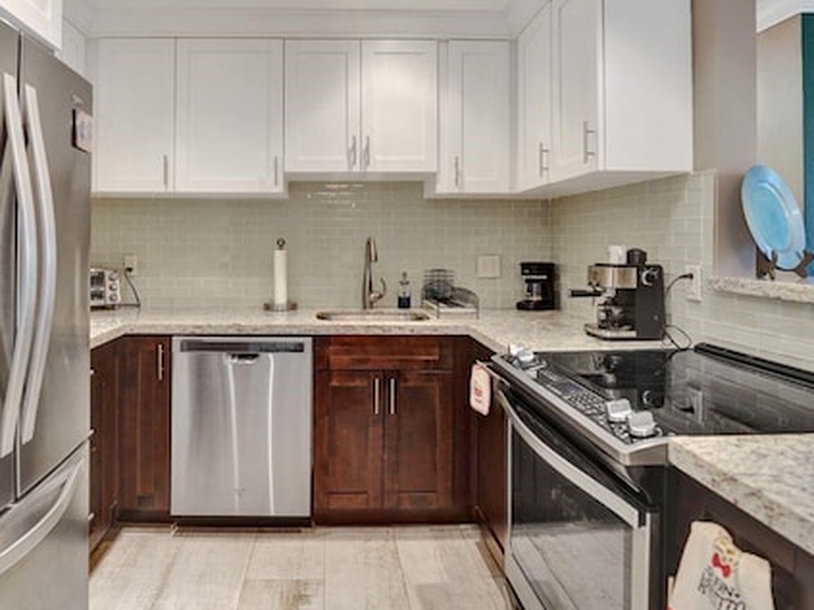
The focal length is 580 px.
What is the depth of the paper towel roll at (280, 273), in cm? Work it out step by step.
Endpoints: (280, 237), (280, 310)
Actual span ≈ 38.1 cm
Span in the image = 310 - 237 = 73 px
Distance from the camera = focal length · actual span / span in the image = 580 · 38.1 / 73 = 302.7 cm
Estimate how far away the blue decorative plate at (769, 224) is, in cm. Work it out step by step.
Endpoints: (752, 166), (794, 270)
Actual span ≈ 34.4 cm
Span in the image = √((794 - 752)² + (270 - 166)²) = 112 px
Distance from the camera = focal length · actual span / span in the image = 580 · 34.4 / 112 = 178.1 cm
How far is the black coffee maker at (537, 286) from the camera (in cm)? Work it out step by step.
Endpoints: (537, 261), (537, 311)
Actual span ≈ 26.6 cm
Span in the image = 311 - 261 = 50 px
Distance from the camera = focal length · actual span / span in the image = 580 · 26.6 / 50 = 308.6 cm
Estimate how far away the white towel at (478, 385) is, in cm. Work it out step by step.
Endpoints: (480, 362), (479, 414)
Actual span ≈ 18.5 cm
Span in the image = √((480 - 479)² + (414 - 362)²) = 52 px
Distance from the camera = focal length · actual span / span in the image = 580 · 18.5 / 52 = 206.3 cm
